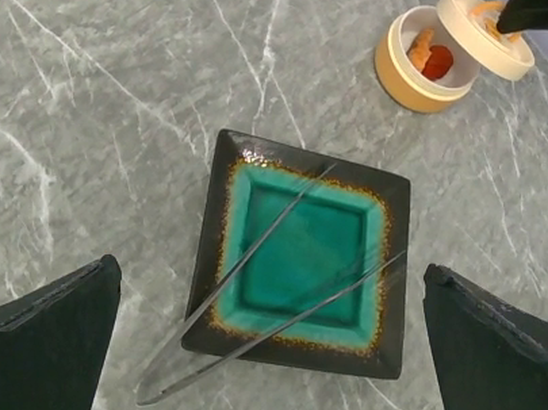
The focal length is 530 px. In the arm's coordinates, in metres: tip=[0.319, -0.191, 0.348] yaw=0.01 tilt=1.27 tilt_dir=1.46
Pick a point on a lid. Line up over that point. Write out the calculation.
Lid: pixel (466, 16)
Spot straight below the gripper: (149, 364)
Gap right in the image: about 0.248 m
Gap up in the image: about 0.318 m
Image right, in the arm's axes = (cos(yaw), sin(yaw)) = (cos(0.01), sin(0.01)) = (1.000, 0.010)
Image up, in the arm's axes = (-sin(yaw), cos(yaw)) = (-0.010, 1.000)
Move = gap right * image right + gap up * image up = 0.248 * (1.000, 0.010) + 0.318 * (-0.010, 1.000) = (0.245, 0.320) m
New position = tip + move = (0.319, -0.191) + (0.245, 0.320) = (0.564, 0.129) m
Length of the move = sqrt(0.245^2 + 0.320^2) = 0.403 m
Lined up already (within 0.02 m)? 0.403 >= 0.02, so no
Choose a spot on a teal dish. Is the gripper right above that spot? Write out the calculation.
Teal dish: pixel (345, 226)
Spot straight below the gripper: (149, 364)
Gap right in the image: about 0.177 m
Gap up in the image: about 0.139 m
Image right, in the arm's axes = (cos(yaw), sin(yaw)) = (cos(0.01), sin(0.01)) = (1.000, 0.010)
Image up, in the arm's axes = (-sin(yaw), cos(yaw)) = (-0.010, 1.000)
Move = gap right * image right + gap up * image up = 0.177 * (1.000, 0.010) + 0.139 * (-0.010, 1.000) = (0.176, 0.141) m
New position = tip + move = (0.319, -0.191) + (0.176, 0.141) = (0.495, -0.050) m
Length of the move = sqrt(0.176^2 + 0.141^2) = 0.226 m
Lined up (within 0.02 m)? 0.226 >= 0.02, so no
